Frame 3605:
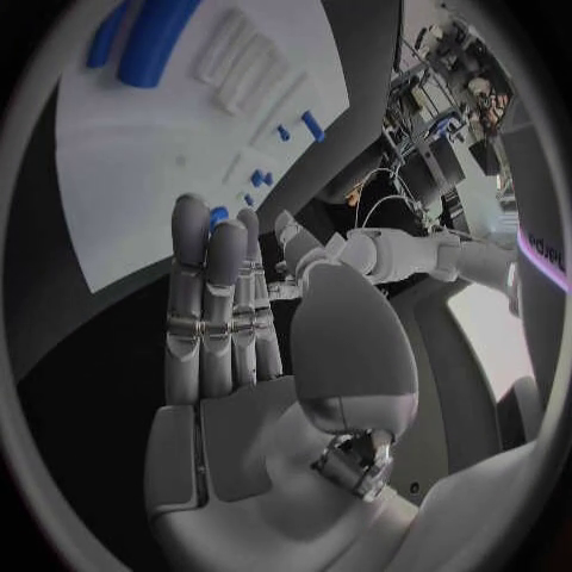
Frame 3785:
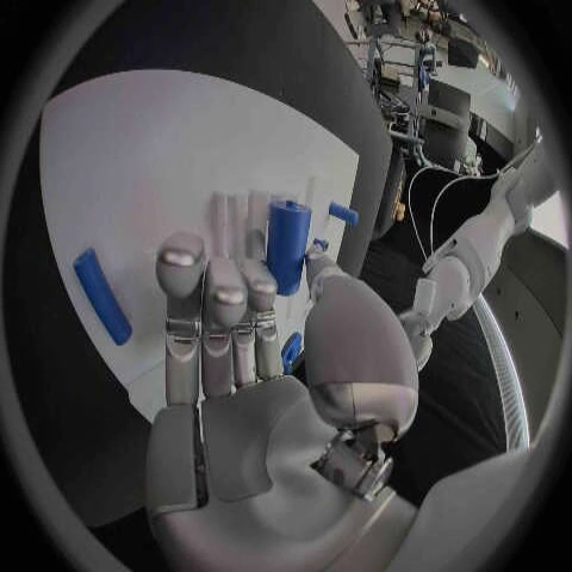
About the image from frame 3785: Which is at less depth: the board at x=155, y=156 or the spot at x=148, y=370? The board at x=155, y=156
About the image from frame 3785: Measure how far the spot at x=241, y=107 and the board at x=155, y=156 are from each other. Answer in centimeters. 6.5 cm
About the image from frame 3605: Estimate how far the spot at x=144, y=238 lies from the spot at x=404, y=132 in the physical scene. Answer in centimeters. 223.8 cm
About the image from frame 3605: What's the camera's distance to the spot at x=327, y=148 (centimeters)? 35.4 cm
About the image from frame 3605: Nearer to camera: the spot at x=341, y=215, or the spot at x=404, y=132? The spot at x=404, y=132
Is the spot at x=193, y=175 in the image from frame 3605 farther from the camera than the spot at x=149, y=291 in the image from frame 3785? Yes
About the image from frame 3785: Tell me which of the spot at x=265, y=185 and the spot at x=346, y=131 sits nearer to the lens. The spot at x=265, y=185
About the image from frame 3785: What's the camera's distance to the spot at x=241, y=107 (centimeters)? 8.6 cm
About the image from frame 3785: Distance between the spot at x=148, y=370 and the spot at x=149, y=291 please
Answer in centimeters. 6.4 cm
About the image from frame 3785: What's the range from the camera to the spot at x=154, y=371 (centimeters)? 11.1 cm
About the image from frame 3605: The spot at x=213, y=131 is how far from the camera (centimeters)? 13.8 cm
